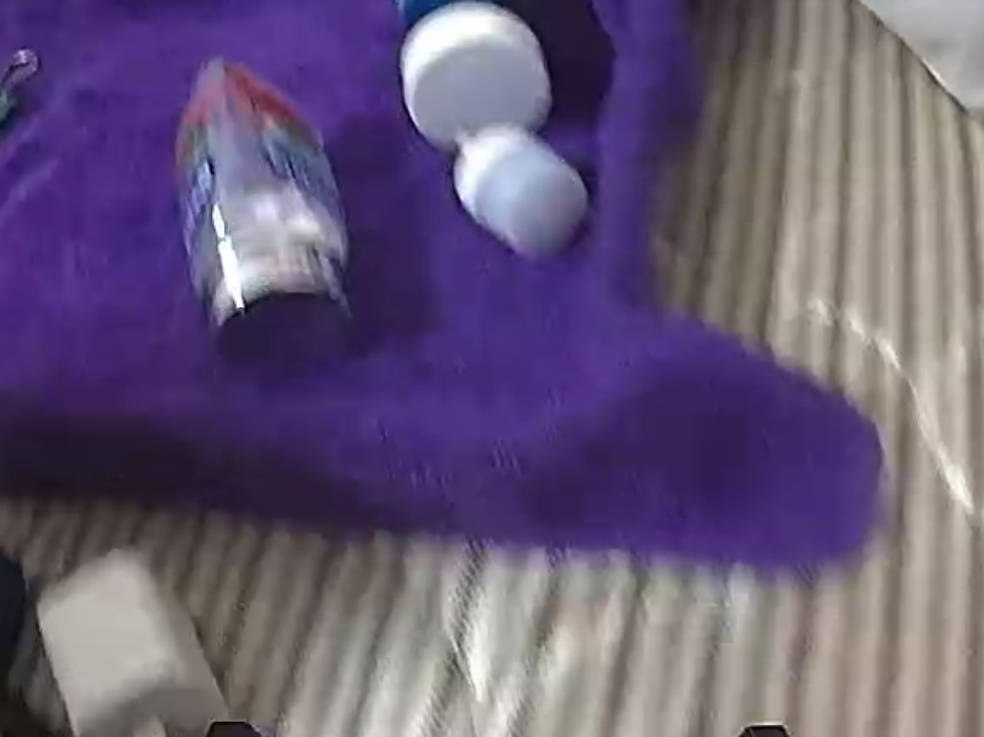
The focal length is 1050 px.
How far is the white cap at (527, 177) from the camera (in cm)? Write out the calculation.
Actual size ≈ 2.3 cm
Edge pixels: (489, 232), (549, 148)
Apparent size = √((549 - 489)² + (232 - 148)²) = 103 px
Depth = focal length · actual size / apparent size = 1050 · 2.3 / 103 = 23.4 cm
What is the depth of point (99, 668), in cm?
17.9
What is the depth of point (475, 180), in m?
0.228
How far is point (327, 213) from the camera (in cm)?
23.0
